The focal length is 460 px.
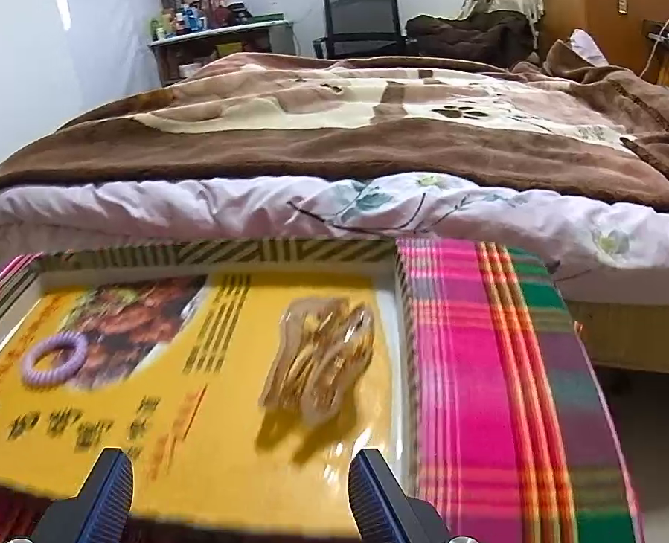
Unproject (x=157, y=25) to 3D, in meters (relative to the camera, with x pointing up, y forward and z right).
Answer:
(1.498, 2.284, -0.939)

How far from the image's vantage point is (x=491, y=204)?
0.596 metres

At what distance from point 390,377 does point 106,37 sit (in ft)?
7.760

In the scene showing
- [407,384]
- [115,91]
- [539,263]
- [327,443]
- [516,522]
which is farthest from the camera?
[115,91]

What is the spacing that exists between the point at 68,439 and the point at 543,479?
0.884 ft

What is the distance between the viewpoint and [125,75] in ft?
6.897

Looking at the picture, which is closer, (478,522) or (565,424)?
(478,522)

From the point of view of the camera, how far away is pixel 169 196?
68.1 centimetres

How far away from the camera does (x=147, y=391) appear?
0.257m

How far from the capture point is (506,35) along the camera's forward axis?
2.102 meters

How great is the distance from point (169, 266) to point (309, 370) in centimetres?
19.3

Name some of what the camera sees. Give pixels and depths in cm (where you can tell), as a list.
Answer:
- shallow yellow-lined box (241, 252): 35.5 cm
- purple coil hair tie (55, 358)

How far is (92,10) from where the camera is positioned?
69.84 inches

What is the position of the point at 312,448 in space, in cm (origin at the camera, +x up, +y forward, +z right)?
(-9.1, 22.4, -0.9)

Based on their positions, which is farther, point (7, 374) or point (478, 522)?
point (7, 374)

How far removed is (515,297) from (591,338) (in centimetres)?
39.7

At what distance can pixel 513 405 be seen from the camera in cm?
24.8

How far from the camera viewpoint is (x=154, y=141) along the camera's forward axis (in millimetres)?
869
